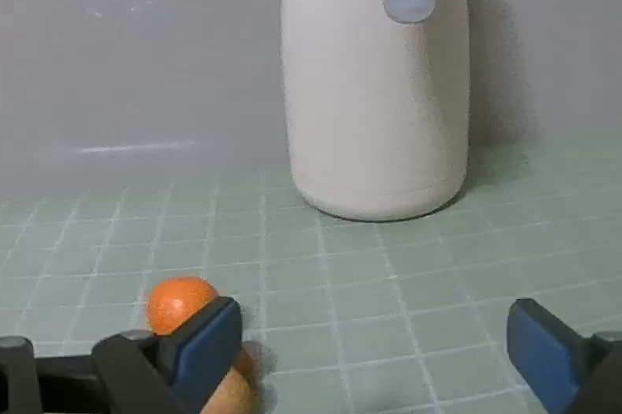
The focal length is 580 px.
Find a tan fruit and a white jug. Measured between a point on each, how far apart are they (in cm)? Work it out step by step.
Tan fruit: pixel (230, 404), depth ≈ 21.4 cm
White jug: pixel (379, 45), depth ≈ 33.4 cm
Difference across the image ≈ 17.8 cm
Depth difference = 33.4 − 21.4 = 12.0 cm
Straight-line distance = √(difference across the image² + depth difference²) = √(17.8² + 12.0²) = 21.5 cm
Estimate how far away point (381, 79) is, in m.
0.343
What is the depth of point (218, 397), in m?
0.214
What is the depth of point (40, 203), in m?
0.421
